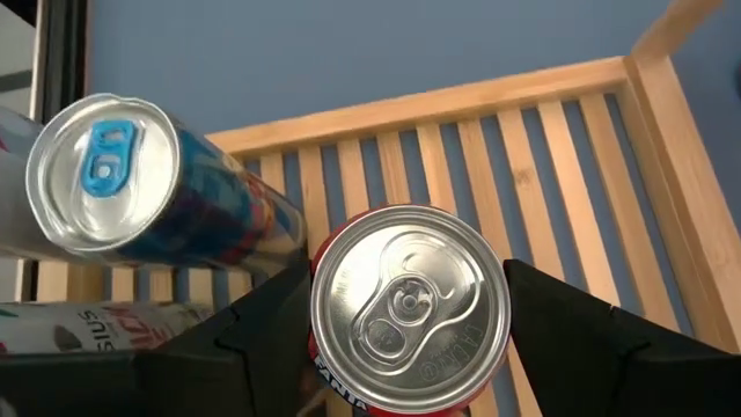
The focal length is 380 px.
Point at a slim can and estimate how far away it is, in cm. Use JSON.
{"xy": [145, 198], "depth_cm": 11.1}
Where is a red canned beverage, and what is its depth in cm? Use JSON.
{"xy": [410, 336], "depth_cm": 11.0}
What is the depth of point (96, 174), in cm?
11.1
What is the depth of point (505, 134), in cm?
24.4
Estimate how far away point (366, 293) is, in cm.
11.1
